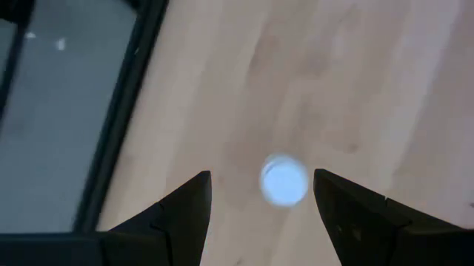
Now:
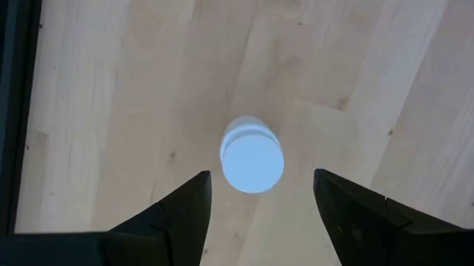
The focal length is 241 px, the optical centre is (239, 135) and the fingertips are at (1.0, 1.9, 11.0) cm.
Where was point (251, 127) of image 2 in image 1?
[284, 160]
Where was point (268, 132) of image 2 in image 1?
[297, 165]
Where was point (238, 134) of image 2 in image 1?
[275, 165]
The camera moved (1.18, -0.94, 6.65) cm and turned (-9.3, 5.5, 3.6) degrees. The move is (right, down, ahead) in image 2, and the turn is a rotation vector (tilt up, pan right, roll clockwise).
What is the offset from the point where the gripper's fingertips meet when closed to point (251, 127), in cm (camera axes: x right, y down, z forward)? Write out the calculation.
Same point in image 1: (284, 160)
Lens distortion: small
With the camera's turn undone = (284, 160) rotated by (9.3, -5.5, -3.6) degrees = (261, 119)
Disparity in x = 261 − 251 = 10 px
Pixels from centre = 261 − 239 = 22 px
Depth = (focal length × move right − pixels from centre × move ahead) / disparity = (241 × 1.18 − 22 × 6.65) / 10 = (284.38 − 146.3) / 10 = 138.08 / 10 = 13.8 cm
Right of the camera = (x − centre x) × depth / focal length = (251 − 239) × 13.8 / 241 = 0.7 cm
Down from the camera = (y − centre y) × depth / focal length = (127 − 135) × 13.8 / 241 = -0.5 cm
Offset = (right, down, depth) − fingertips = (0.7, -0.5, 13.8) − (1.0, 1.9, 11.0) = (-0.3, -2.4, 2.8) cm
If I closed now, would that point be between the fingertips? no
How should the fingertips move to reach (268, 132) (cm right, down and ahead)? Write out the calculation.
Same point in image 1: (297, 165)
Lens distortion: small
With the camera's turn undone = (297, 165) rotated by (9.3, -5.5, -3.6) degrees = (273, 123)
Disparity in y = 123 − 132 = -9 px, too small to triangulate
Depth ≈ 13.9 cm
Right of the camera = (x − centre x) × depth / focal length = (268 − 239) × 13.9 / 241 = 1.7 cm
Down from the camera = (y − centre y) × depth / focal length = (132 − 135) × 13.9 / 241 = -0.2 cm
Offset = (right, down, depth) − fingertips = (1.7, -0.2, 13.9) − (1.0, 1.9, 11.0) = (0.7, -2.1, 2.9) cm
If I closed now, would that point be between the fingertips? no
